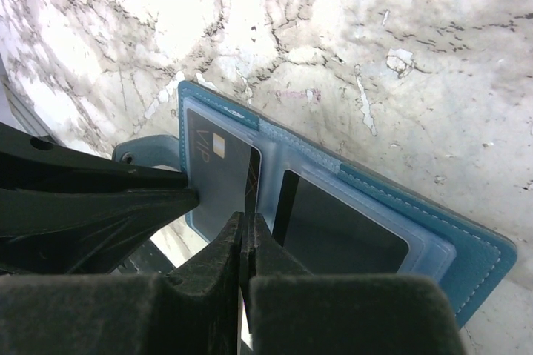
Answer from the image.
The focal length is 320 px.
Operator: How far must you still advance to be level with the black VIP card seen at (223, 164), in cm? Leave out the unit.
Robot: 2.9
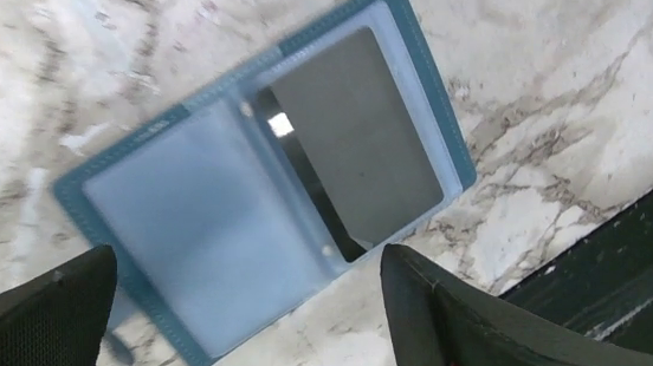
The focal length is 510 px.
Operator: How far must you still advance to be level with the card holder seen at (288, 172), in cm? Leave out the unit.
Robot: 5.7
